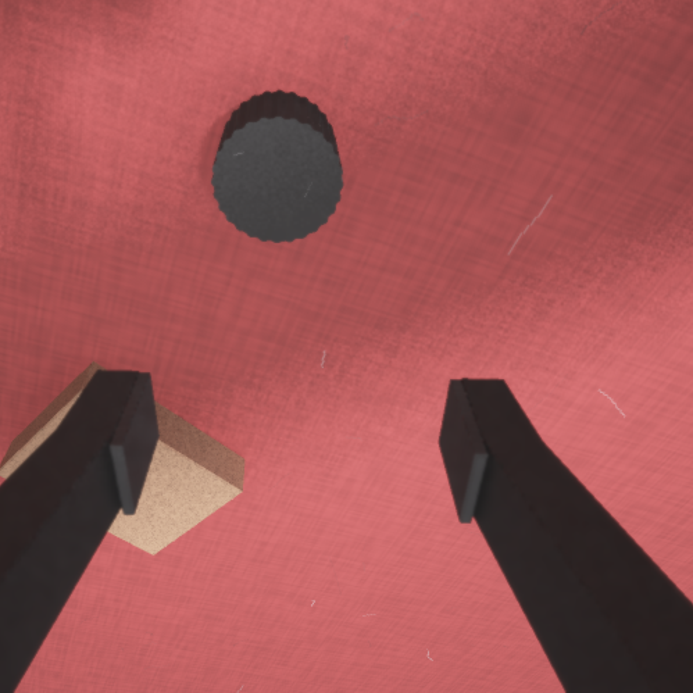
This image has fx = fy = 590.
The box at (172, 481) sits 163 mm from the gripper's fingertips.
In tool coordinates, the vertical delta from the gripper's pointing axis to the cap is 29 mm up.
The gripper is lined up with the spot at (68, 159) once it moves 82 mm left and 22 mm up.
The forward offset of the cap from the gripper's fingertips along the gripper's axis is 76 mm.
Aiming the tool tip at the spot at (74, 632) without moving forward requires 146 mm left and 289 mm down.
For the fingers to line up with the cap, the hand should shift 7 mm left.
